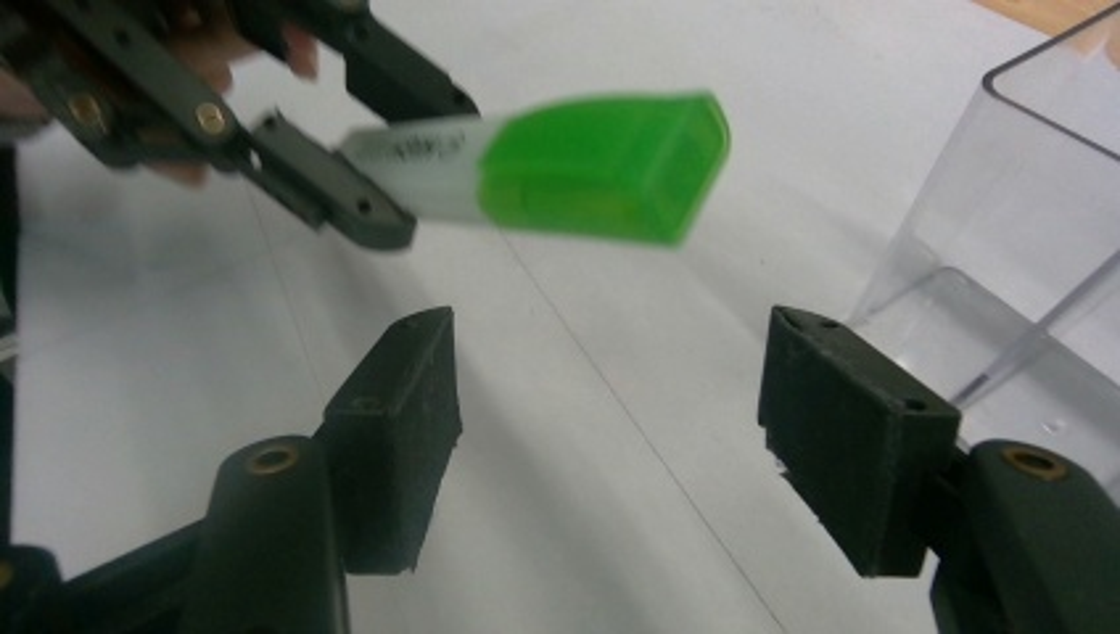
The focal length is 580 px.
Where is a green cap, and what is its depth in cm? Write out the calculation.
Pixel: (600, 165)
Opposite edges: (603, 99), (603, 236)
Apparent span = 236 - 99 = 137 px
Actual span ~ 2.4 cm
Distance = focal length * actual span / apparent span = 580 * 2.4 / 137 = 10.2 cm
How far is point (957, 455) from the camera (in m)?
0.069
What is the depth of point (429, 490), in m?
0.082
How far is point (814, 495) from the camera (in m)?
0.085
